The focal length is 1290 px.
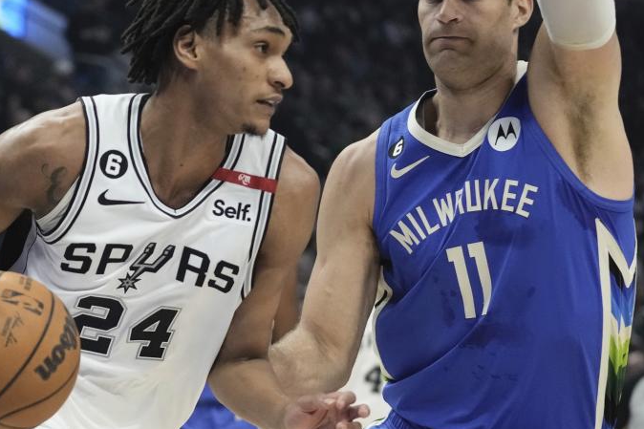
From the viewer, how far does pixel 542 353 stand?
3.22 meters

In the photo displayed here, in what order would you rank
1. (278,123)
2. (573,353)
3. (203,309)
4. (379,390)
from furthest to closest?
(278,123), (379,390), (203,309), (573,353)

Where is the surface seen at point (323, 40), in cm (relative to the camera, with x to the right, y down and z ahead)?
(2, -285, 2109)

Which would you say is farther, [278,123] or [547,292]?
[278,123]

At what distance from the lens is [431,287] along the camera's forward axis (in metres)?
3.37

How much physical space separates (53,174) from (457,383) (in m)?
1.31

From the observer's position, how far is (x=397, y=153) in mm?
3557

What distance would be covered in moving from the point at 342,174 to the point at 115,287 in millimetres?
736

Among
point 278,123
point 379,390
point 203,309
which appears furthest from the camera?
point 278,123

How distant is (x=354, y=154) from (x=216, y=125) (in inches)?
17.6

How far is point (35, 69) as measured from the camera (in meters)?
17.9

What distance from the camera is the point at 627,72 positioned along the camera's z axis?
2297cm

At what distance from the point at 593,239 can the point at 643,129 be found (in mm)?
19070

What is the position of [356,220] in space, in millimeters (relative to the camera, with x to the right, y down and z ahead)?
(95, 16, 3537)

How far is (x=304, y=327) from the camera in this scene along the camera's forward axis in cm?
351

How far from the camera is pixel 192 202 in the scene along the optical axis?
383cm

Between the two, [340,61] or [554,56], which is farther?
[340,61]

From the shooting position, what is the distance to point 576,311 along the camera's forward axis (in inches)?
127

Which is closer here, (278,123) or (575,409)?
(575,409)

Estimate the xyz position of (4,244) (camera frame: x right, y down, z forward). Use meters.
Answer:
(-0.98, 0.09, 3.98)

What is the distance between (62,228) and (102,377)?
450 millimetres

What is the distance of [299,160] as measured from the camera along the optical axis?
405cm

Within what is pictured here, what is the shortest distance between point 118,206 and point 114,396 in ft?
1.83
